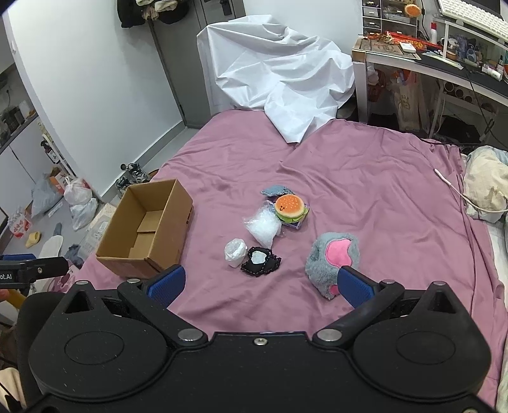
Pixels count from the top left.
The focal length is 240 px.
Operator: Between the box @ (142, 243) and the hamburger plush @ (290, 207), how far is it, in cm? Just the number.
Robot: 33.8
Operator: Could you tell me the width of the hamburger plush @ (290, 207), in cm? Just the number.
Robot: 5.1
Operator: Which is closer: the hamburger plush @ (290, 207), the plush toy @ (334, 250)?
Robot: plush toy
